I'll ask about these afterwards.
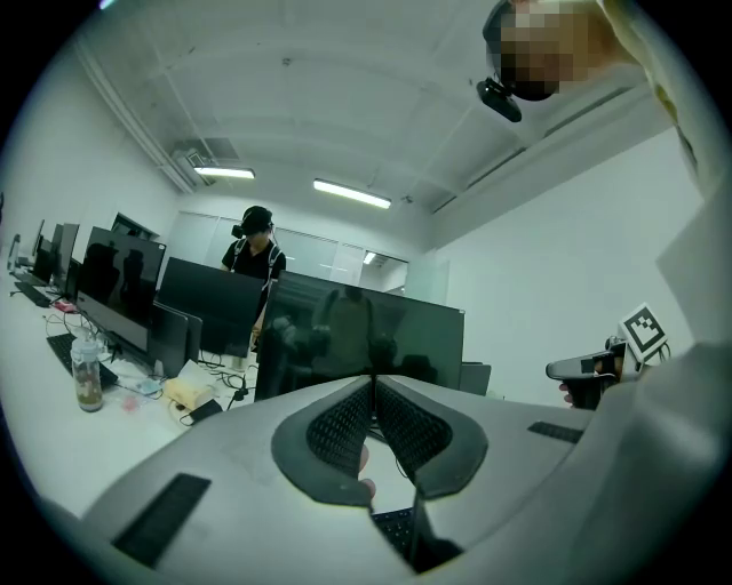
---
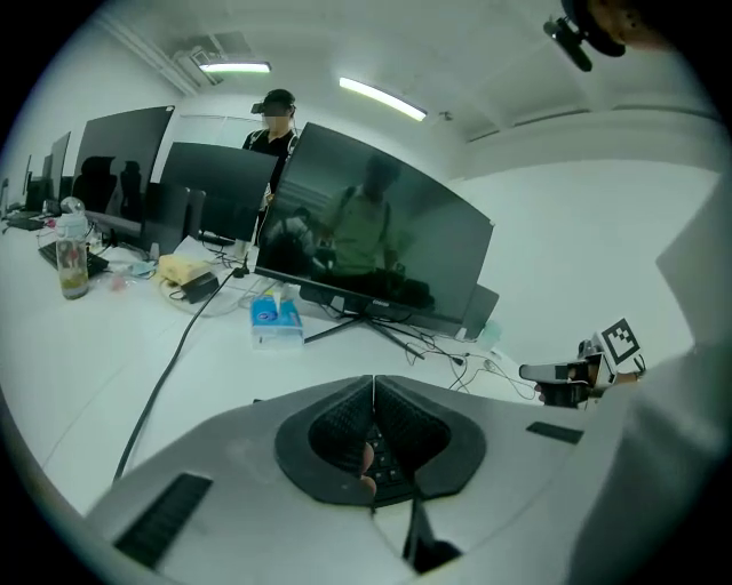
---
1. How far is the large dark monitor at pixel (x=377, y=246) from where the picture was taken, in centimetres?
39 cm
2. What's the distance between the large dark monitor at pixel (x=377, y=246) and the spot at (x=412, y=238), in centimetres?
9 cm
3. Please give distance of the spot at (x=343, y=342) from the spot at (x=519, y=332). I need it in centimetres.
155 cm
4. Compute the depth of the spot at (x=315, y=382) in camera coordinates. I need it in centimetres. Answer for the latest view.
27 cm
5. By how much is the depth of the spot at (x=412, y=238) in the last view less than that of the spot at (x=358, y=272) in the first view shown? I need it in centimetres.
260 cm
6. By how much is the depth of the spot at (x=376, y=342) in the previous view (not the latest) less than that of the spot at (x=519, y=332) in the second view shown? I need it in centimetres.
71 cm
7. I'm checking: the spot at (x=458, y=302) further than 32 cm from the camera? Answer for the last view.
Yes
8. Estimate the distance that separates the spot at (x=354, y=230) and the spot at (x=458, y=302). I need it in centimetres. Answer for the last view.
38 cm
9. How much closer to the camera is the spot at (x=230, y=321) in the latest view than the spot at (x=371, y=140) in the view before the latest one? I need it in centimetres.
175 cm
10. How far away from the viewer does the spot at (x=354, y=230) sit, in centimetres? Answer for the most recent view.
37 cm
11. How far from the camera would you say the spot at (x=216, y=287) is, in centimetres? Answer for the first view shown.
63 cm
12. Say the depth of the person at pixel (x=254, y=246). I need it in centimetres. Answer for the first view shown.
104 cm
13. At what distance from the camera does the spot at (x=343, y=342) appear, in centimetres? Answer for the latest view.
40 cm
